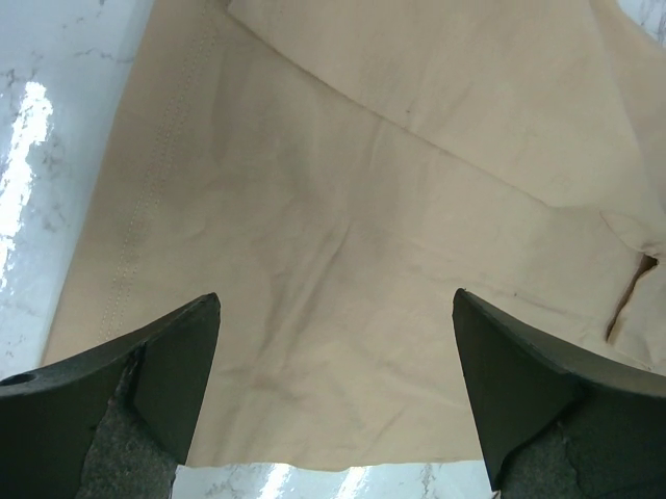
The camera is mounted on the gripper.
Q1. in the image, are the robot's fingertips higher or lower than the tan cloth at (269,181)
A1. lower

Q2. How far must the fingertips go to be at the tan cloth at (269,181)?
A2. about 69 mm

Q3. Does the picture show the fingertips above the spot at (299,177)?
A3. no

